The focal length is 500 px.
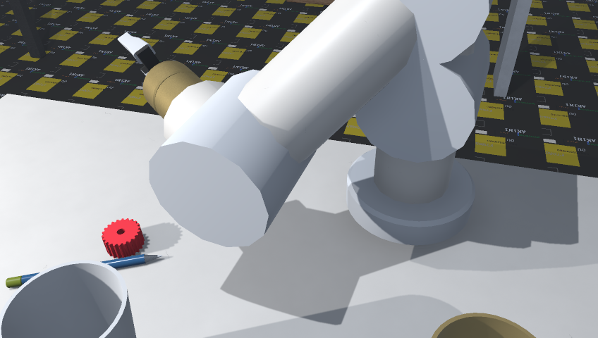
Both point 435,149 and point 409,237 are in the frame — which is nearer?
point 435,149

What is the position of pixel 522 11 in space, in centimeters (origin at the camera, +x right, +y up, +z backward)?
(83.0, 58.4, -186.8)

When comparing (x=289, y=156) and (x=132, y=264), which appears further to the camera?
(x=132, y=264)

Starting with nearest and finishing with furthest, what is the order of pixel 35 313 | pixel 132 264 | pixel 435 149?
pixel 35 313
pixel 435 149
pixel 132 264

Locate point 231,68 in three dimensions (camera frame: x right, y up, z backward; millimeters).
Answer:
(-315, 470, -2358)

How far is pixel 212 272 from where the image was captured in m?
0.51

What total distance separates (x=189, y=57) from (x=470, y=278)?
218.9 cm

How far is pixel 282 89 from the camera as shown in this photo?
39.1 cm

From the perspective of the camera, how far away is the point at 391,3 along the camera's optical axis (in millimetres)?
382

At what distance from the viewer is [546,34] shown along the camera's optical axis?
2.55 m

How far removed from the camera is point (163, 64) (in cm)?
51.2

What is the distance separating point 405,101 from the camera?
1.420 ft

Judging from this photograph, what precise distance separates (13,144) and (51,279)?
0.39 metres

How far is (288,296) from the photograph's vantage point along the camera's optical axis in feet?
1.58

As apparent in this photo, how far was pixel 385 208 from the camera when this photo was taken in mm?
520

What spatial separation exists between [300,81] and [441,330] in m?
0.21

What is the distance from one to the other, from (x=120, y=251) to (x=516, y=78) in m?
2.11
